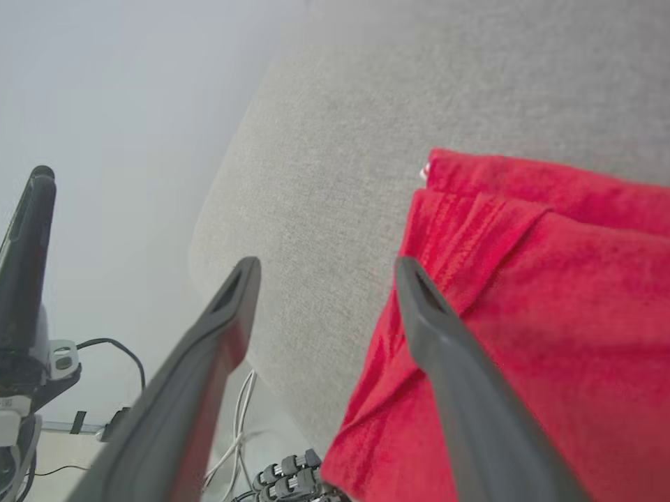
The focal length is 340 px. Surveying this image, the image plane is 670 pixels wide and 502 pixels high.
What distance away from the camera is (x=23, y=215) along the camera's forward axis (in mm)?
159

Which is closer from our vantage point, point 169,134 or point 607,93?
point 607,93

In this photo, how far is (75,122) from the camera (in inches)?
25.02

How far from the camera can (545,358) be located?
131mm

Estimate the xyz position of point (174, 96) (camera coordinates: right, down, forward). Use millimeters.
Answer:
(-308, -298, 637)

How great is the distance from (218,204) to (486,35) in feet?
1.101

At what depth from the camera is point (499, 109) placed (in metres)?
0.179

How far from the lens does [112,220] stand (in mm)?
738

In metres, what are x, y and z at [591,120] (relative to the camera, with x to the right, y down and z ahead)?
(0.109, -0.055, 0.145)

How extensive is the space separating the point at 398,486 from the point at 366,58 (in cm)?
30.1

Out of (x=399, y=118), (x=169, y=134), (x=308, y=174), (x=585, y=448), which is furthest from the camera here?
(x=169, y=134)

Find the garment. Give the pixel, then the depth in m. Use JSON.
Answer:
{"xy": [611, 314], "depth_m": 0.120}

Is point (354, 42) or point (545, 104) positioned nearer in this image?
point (545, 104)

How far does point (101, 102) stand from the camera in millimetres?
630

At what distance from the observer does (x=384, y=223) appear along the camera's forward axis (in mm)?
212

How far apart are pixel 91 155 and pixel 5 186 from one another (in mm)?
162

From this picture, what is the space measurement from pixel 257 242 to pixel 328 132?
0.120 m

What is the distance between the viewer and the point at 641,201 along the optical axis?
0.122 meters
